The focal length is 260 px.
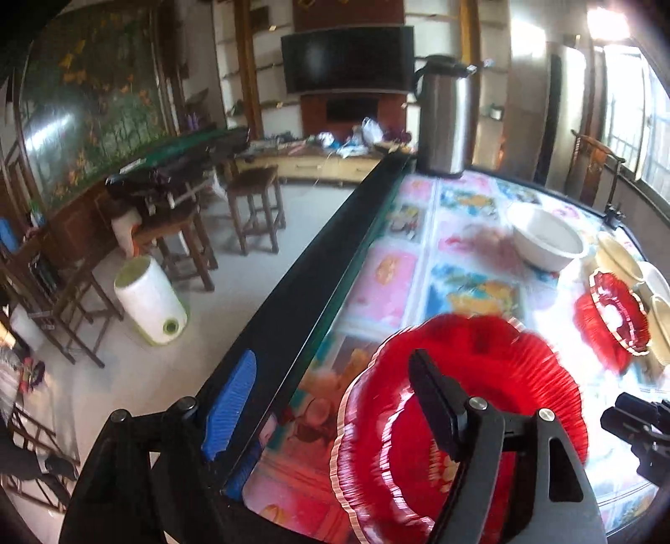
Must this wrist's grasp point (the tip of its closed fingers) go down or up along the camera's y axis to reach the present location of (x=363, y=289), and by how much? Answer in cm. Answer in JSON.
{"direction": "up", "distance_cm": 2.8}

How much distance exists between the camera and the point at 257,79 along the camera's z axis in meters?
2.058

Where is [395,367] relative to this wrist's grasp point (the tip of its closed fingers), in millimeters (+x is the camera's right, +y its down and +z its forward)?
(45, 25, 44)

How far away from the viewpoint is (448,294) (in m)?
0.273

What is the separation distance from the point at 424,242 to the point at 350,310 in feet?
0.528

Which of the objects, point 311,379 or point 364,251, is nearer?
point 311,379

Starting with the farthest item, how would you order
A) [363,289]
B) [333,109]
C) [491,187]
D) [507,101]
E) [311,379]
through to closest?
[333,109] → [507,101] → [491,187] → [363,289] → [311,379]

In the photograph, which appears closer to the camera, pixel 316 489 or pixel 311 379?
pixel 316 489

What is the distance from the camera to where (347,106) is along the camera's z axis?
6.749ft

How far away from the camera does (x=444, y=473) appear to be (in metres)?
0.139

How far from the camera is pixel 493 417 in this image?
0.199 feet

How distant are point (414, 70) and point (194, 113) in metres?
2.540

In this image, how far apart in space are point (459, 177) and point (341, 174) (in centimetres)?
176.5

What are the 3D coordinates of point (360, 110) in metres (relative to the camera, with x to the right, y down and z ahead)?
(0.266, -1.643, 2.040)

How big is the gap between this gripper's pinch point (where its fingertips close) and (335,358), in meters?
0.097

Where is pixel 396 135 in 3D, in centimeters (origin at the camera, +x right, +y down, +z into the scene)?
(58.5, -134.5, 201.7)

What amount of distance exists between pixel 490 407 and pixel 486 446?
0.061 feet

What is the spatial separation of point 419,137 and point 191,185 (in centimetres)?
174.2

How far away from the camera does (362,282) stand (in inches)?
11.37

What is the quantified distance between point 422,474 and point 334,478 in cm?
7.5

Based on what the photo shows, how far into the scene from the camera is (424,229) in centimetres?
36.5

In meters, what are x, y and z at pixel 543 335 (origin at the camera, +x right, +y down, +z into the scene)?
(0.241, 0.059, 0.218)

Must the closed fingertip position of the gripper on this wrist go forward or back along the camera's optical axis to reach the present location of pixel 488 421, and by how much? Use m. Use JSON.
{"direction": "back", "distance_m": 0.071}

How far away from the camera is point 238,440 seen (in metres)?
0.169

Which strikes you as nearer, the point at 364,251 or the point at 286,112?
the point at 364,251

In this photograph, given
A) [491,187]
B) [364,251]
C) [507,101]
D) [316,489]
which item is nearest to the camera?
[316,489]

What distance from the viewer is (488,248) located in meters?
0.335
